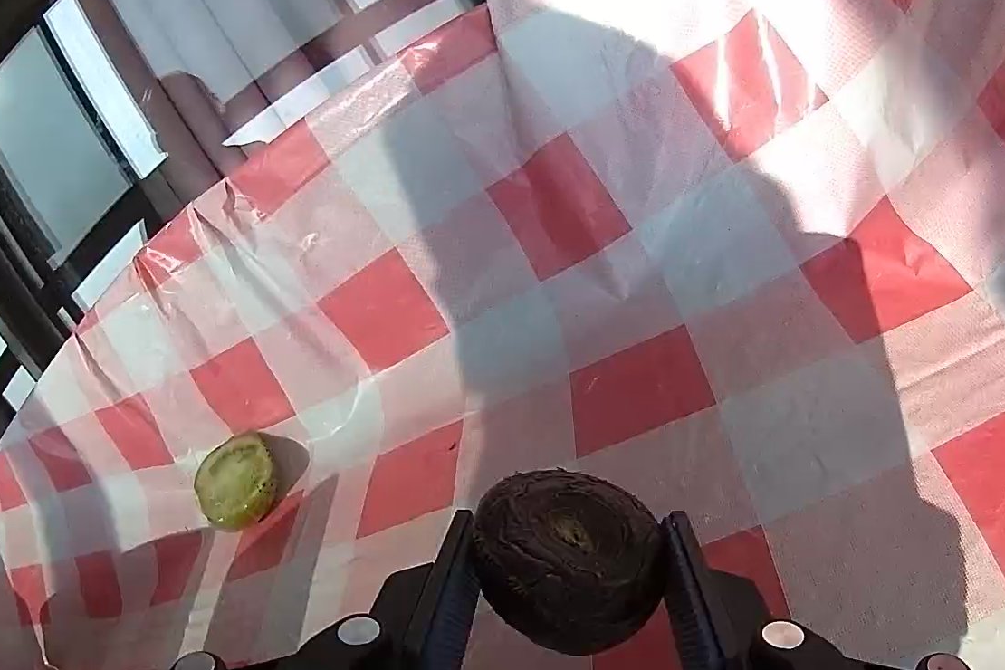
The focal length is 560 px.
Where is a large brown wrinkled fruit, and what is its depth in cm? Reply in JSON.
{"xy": [564, 547], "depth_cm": 10.2}
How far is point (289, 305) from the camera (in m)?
0.281
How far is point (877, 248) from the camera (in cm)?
20.1
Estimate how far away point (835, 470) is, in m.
0.154
